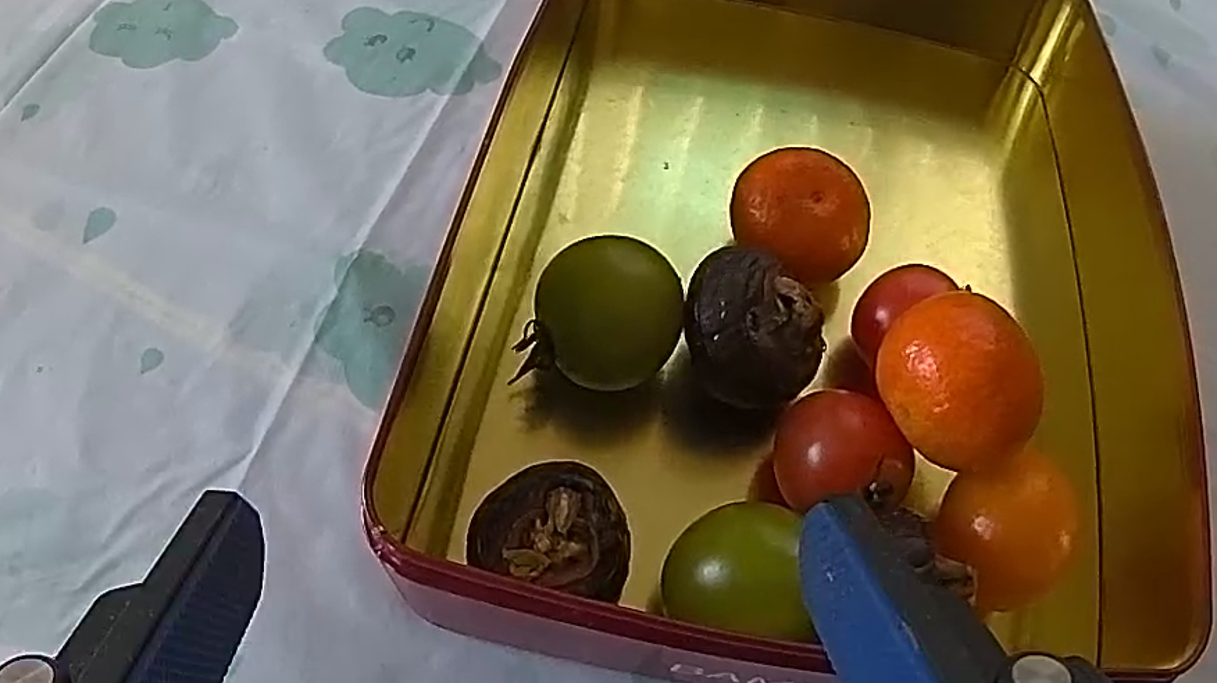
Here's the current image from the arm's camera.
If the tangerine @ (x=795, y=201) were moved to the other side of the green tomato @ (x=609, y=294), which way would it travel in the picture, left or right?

left

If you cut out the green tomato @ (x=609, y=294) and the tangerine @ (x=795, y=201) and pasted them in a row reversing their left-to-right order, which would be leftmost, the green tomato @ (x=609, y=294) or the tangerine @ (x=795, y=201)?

the tangerine

